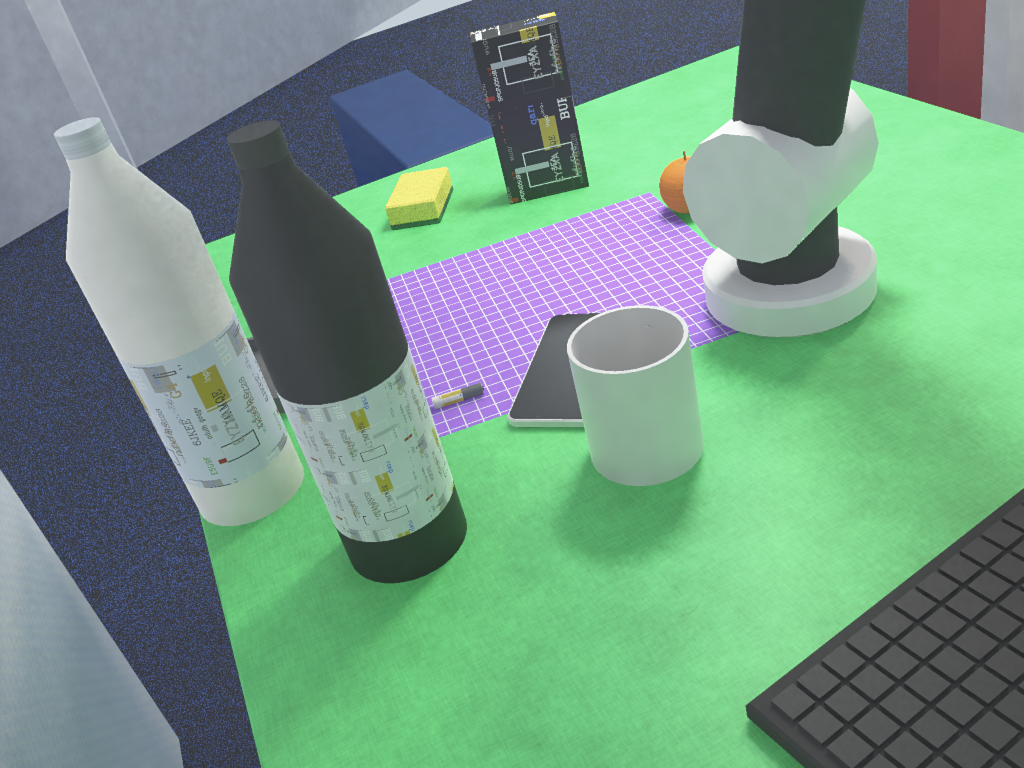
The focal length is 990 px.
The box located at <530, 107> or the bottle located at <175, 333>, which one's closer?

The bottle.

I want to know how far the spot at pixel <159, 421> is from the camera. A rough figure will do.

It's roughly 72 cm from the lens.

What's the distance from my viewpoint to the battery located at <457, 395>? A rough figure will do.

84 cm or so.

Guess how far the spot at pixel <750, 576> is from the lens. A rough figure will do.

I'd estimate 62 cm.

